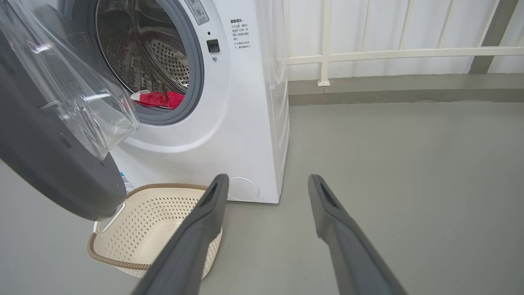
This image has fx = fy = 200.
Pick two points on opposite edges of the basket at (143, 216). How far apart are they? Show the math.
Real span ≈ 24.4 cm
Opposite edges: (108, 264), (167, 184)
Span in the image = √((167 - 108)² + (264 - 184)²) = 99 px
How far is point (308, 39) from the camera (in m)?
1.20
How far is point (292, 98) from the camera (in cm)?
124.6
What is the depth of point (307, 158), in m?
0.85
